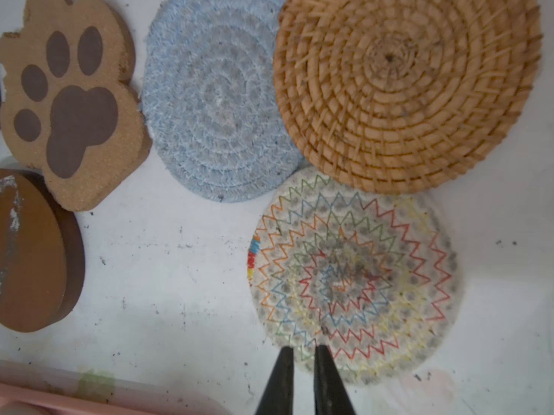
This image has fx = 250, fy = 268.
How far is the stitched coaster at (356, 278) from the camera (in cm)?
12.3
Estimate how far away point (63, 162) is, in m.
0.165
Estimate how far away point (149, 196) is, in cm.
15.7
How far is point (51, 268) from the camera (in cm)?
17.0
